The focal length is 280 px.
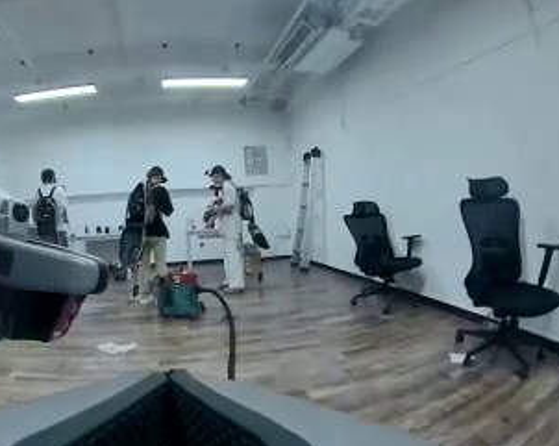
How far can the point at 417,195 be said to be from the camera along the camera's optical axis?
2988mm

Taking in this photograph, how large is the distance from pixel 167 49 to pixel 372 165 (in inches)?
123.85

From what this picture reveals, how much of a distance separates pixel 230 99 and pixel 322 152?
195.1 cm

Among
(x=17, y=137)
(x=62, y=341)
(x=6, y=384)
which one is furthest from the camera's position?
(x=17, y=137)

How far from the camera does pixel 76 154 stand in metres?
3.814

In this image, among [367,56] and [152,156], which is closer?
[367,56]

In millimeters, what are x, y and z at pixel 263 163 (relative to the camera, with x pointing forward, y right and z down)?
(5279, -265, -1105)

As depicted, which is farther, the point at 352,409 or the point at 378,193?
the point at 378,193

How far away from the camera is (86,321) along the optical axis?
2.039 meters

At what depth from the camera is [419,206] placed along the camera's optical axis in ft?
9.759

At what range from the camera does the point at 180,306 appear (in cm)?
235.1

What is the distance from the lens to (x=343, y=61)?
12.378 feet

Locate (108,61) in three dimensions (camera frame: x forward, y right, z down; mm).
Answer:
(3230, -2291, -2449)

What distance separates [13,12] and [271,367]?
13.828ft

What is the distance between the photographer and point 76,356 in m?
1.441

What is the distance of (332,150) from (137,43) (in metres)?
3.149

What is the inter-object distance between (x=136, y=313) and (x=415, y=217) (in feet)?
9.888

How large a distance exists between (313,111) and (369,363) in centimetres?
393.4

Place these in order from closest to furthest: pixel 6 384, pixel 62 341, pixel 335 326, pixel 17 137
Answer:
1. pixel 6 384
2. pixel 62 341
3. pixel 335 326
4. pixel 17 137

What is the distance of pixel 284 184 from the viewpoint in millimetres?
5440

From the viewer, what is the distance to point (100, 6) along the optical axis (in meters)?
2.226

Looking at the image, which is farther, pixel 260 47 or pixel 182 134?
pixel 182 134

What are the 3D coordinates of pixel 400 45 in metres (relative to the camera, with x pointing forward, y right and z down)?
(2.839, 1.399, -1.843)
